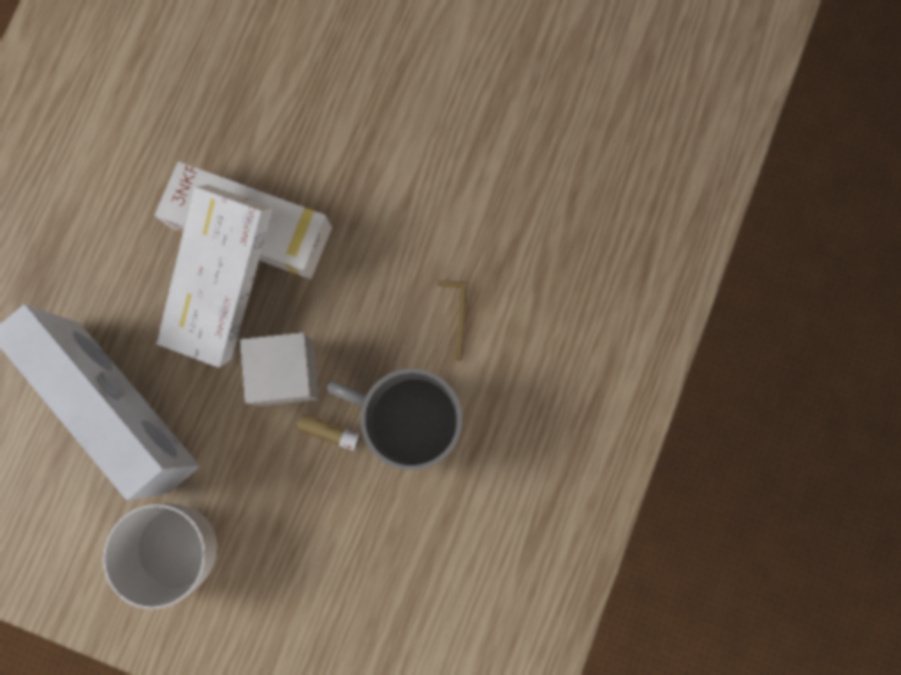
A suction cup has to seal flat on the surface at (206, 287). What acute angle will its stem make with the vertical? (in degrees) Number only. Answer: 24
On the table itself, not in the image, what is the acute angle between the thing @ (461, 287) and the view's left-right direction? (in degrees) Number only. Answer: 86
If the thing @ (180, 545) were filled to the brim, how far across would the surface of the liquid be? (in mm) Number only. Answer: 73
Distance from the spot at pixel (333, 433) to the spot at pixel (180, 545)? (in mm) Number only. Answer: 153
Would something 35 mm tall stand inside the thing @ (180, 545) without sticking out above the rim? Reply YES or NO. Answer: YES
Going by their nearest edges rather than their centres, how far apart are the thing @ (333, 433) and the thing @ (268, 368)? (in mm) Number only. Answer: 11
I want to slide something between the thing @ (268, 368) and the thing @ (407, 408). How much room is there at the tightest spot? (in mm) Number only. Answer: 13
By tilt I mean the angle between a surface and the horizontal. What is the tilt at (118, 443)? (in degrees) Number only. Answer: 0
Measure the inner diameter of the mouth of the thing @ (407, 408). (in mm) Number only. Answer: 69
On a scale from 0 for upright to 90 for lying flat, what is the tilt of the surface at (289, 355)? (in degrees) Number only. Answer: 90
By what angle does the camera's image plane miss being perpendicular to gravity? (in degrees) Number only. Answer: 7
